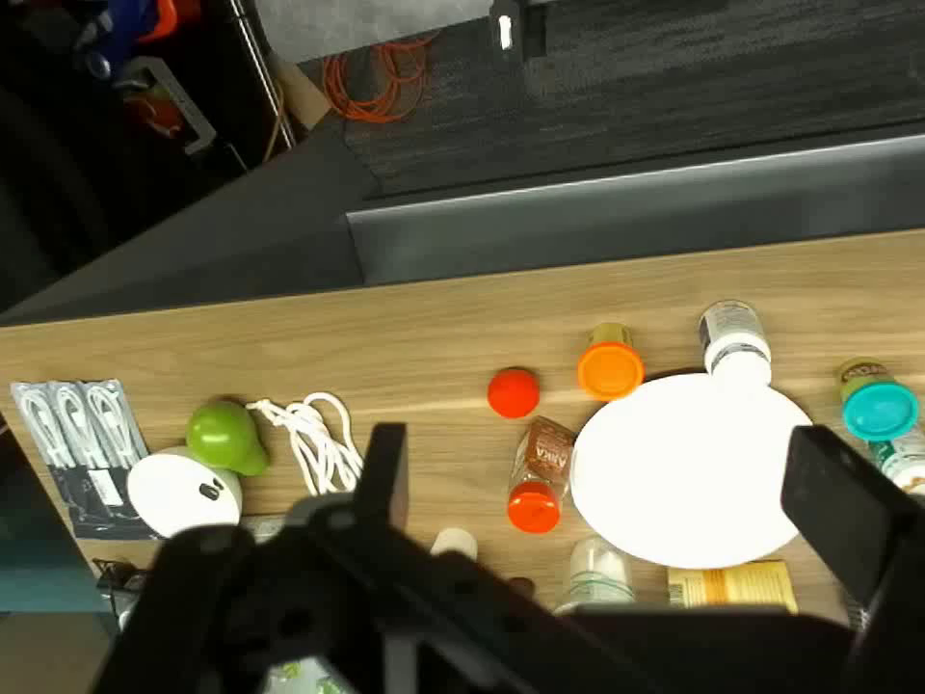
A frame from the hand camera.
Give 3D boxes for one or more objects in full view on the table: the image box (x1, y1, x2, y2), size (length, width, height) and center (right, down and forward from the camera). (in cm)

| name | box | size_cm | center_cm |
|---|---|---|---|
| white round container | [699, 300, 772, 386] | [4.2, 2.8, 8.5] | [20.6, -0.7, 54.0] |
| jar with orange lid | [577, 323, 645, 402] | [4.9, 4.5, 5.5] | [12.4, 0.7, 58.5] |
| jar with orange lid | [507, 416, 575, 534] | [4.5, 4.5, 10.9] | [6.9, 10.5, 62.1] |
| red ball | [488, 368, 540, 418] | [4.2, 3.6, 4.4] | [4.7, 3.4, 62.4] |

